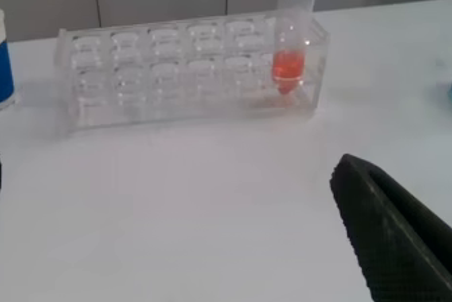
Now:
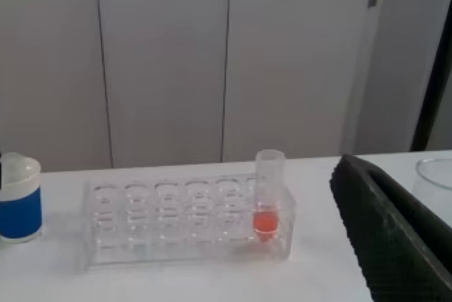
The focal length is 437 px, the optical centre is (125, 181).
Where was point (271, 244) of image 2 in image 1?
[293, 96]
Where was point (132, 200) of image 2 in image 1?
[120, 47]
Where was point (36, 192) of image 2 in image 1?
[2, 47]
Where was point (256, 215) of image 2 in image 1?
[276, 57]
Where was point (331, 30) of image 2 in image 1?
out of view
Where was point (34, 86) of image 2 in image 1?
out of view
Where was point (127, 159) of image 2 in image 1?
hidden
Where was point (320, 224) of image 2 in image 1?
[351, 77]
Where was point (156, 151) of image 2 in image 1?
hidden
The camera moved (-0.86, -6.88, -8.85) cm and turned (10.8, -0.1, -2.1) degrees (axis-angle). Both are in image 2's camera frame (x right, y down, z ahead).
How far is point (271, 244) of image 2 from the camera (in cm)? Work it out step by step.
In image 1: (293, 96)
Lens distortion: small
With the camera's turn undone = (293, 96) rotated by (-10.8, 0.1, 2.1) degrees = (292, 185)
Shift in y = 185 - 244 = -59 px
Pixels from centre = 185 - 181 = 4 px
Depth = (focal length * move down - pixels from centre * move ahead) / shift = (437 * (-6.88) - 4 * (-8.85)) / (-59) = (-3006.56 - (-35.4)) / (-59) = -2971.16 / (-59) = 50.4 cm
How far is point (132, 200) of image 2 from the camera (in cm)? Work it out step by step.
In image 1: (120, 47)
Lens distortion: small
With the camera's turn undone = (120, 47) rotated by (-10.8, 0.1, 2.1) degrees = (124, 133)
Shift in y = 133 - 200 = -67 px
Pixels from centre = 133 - 181 = -48 px
Depth = (focal length * move down - pixels from centre * move ahead) / shift = (437 * (-6.88) - (-48) * (-8.85)) / (-67) = (-3006.56 - 424.8) / (-67) = -3431.36 / (-67) = 51.2 cm
